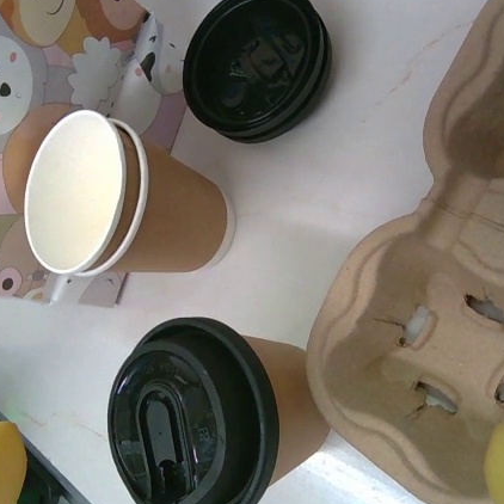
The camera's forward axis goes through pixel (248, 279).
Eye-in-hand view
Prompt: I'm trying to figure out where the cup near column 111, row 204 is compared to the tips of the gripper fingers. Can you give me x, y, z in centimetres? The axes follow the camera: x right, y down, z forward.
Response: (-6.8, -7.0, 13.3)

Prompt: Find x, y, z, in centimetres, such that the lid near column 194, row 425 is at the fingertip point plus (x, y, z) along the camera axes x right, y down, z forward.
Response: (-2.2, 2.3, 8.7)

